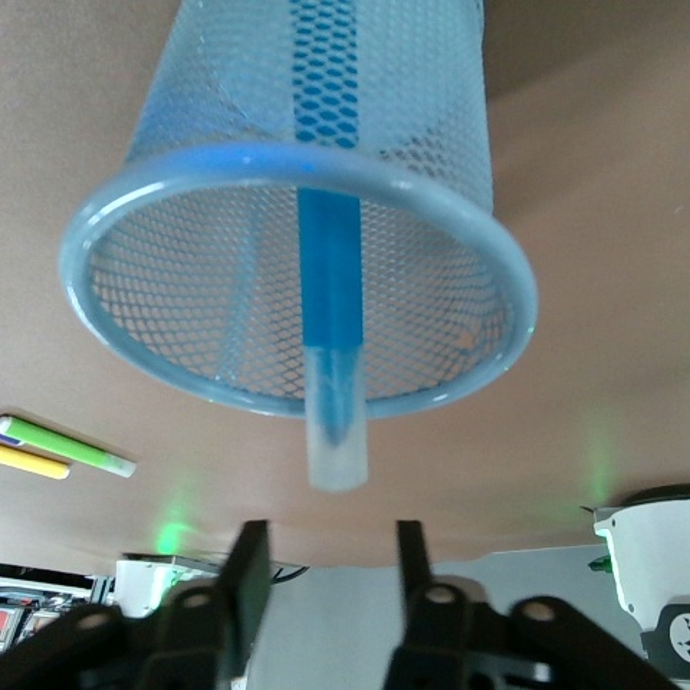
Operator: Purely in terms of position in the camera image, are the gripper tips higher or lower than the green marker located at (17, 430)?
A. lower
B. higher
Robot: A
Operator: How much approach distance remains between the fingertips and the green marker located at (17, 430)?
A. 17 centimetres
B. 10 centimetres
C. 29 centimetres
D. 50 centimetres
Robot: C
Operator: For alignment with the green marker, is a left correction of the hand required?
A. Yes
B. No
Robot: A
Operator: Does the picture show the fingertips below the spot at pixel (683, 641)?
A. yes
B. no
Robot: B
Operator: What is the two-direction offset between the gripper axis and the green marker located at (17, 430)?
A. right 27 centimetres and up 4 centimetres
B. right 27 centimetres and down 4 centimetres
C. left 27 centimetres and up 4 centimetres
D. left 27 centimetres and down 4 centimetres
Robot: D
